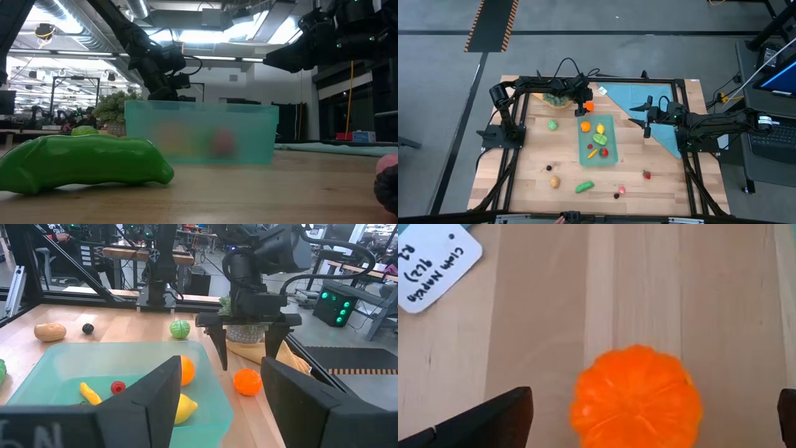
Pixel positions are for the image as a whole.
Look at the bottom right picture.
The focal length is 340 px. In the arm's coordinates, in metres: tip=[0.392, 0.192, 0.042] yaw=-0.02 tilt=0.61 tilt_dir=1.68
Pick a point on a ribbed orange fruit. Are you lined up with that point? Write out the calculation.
Ribbed orange fruit: pixel (636, 409)
Where the gripper would land if lowered vertically: (657, 405)
Gap right in the picture ≈ -0.008 m
Gap up in the picture ≈ -0.001 m
Picture right, in the arm's axes = (cos(yaw), sin(yaw)) = (cos(-0.02), sin(-0.02)) = (1.000, -0.020)
Picture up, in the arm's axes = (-sin(yaw), cos(yaw)) = (0.020, 1.000)
Move = gap right × picture right + gap up × picture up = -0.008 × (1.000, -0.020) + (-0.001) × (0.020, 1.000) = (-0.008, -0.001) m
Target = tip + move = (0.392, 0.192) + (-0.008, -0.001) = (0.384, 0.191) m
Length of the move = √((-0.008)² + (-0.001)²) = 0.008 m
Lined up (within 0.02 m)? 0.008 < 0.02, so yes
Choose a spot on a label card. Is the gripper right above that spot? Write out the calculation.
Label card: pixel (423, 258)
Where the gripper would land if lowered vertically: (657, 405)
Gap right in the picture ≈ -0.116 m
Gap up in the picture ≈ 0.076 m
Picture right, in the arm's axes = (cos(yaw), sin(yaw)) = (cos(-0.02), sin(-0.02)) = (1.000, -0.020)
Picture up, in the arm's axes = (-sin(yaw), cos(yaw)) = (0.020, 1.000)
Move = gap right × picture right + gap up × picture up = -0.116 × (1.000, -0.020) + 0.076 × (0.020, 1.000) = (-0.114, 0.078) m
Target = tip + move = (0.392, 0.192) + (-0.114, 0.078) = (0.278, 0.270) m
Length of the move = √((-0.114)² + 0.078²) = 0.138 m
Lined up (within 0.02 m)? 0.138 ≥ 0.02, so no
